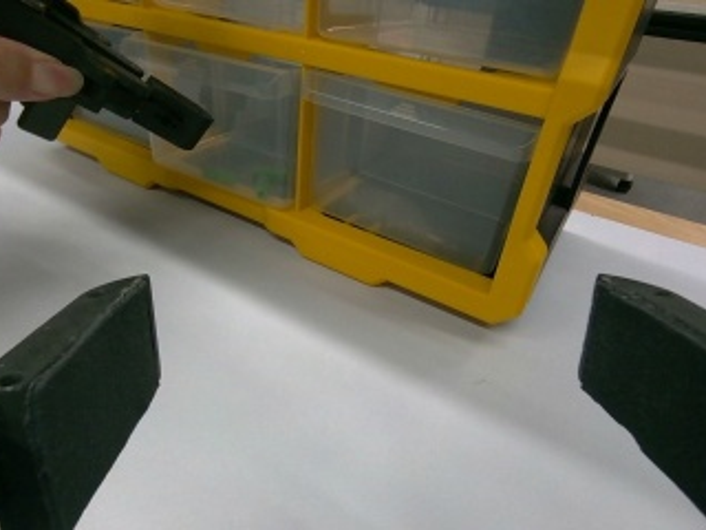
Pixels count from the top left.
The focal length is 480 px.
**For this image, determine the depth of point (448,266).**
about 24.9 cm

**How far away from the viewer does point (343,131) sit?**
about 25.0 cm

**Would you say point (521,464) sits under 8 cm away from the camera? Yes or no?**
no

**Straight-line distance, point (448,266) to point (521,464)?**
about 10.0 cm

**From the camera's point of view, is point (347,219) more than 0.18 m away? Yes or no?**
yes

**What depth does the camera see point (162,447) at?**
about 17.4 cm

